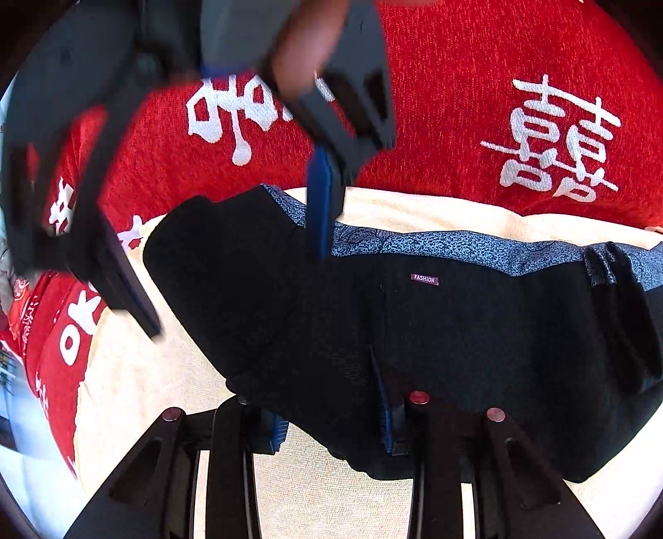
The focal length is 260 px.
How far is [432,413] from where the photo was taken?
2.73 inches

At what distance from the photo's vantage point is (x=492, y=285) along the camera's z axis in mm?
178

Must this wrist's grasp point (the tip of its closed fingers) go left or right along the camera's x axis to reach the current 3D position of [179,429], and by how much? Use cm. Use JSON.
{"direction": "left", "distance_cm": 4.8}

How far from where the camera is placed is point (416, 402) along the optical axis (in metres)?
0.076

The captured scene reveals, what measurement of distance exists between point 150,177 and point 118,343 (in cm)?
26.9

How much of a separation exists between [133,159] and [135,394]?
0.370 metres

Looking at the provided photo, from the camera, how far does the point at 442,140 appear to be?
0.748ft

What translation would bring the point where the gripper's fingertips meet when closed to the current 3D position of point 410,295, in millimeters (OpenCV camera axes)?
(54, -26, 46)

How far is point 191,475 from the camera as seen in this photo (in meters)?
0.053

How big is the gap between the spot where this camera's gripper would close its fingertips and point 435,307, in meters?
0.084

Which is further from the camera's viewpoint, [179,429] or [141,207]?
[141,207]

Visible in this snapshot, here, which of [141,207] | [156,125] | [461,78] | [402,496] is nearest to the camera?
[402,496]

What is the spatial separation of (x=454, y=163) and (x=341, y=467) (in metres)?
0.307

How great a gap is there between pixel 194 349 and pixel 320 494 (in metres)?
0.175

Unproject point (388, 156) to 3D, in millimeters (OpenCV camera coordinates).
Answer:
(61, -138, 255)

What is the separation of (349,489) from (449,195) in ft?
1.018

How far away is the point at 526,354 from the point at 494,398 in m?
0.046

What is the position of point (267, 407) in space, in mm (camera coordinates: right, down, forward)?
(-22, 43, 79)

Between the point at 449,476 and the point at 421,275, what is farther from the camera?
the point at 421,275

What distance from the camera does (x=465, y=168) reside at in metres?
0.243

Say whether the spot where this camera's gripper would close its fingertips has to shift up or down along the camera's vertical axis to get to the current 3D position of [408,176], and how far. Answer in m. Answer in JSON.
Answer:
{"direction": "up", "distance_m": 0.157}

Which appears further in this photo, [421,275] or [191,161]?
[191,161]

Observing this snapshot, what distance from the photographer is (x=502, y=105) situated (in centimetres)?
17.5

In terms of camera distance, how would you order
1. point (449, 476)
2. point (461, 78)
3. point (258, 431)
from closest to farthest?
point (449, 476)
point (258, 431)
point (461, 78)

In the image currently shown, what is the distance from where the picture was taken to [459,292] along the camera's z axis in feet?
0.577

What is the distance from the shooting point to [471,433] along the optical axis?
2.47 inches

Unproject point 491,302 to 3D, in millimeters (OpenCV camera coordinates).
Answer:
(122, 15, 171)
